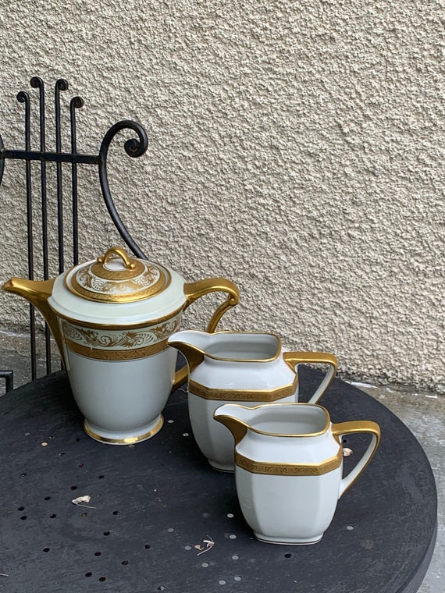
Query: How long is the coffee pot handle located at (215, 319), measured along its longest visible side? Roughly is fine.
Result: That's around 5 inches.
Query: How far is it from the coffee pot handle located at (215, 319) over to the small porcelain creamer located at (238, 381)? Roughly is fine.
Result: Somewhere around 5 inches.
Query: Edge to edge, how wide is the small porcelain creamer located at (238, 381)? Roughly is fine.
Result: I'd estimate 6 inches.
